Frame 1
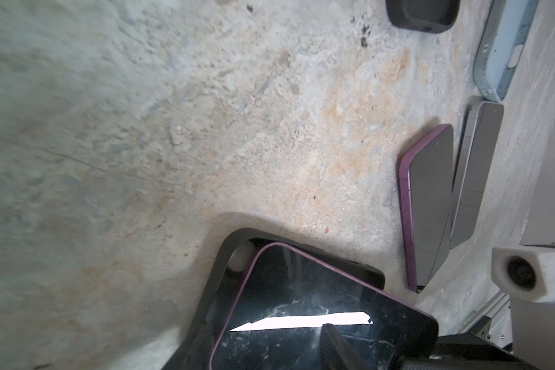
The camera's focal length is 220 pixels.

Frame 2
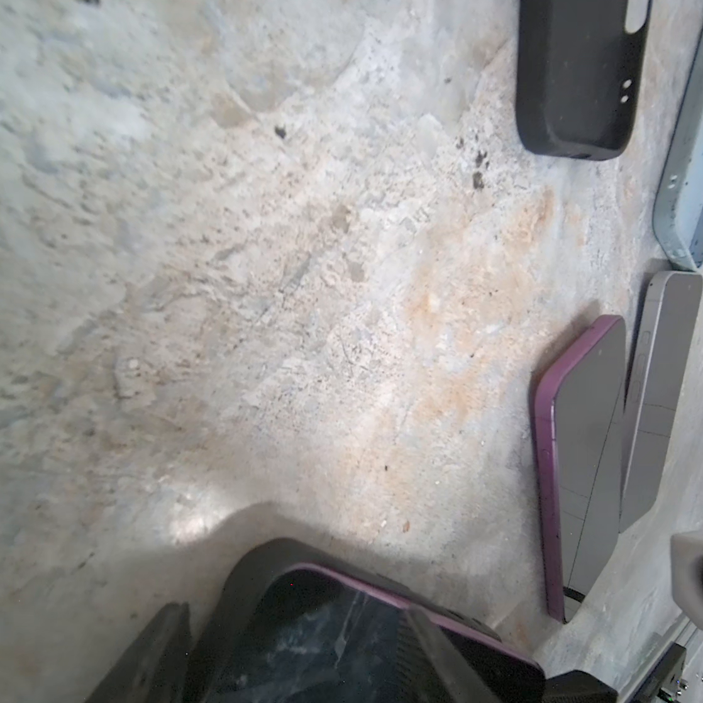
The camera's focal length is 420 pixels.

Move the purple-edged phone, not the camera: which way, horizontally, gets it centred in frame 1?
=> left
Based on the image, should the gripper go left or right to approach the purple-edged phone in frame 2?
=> right
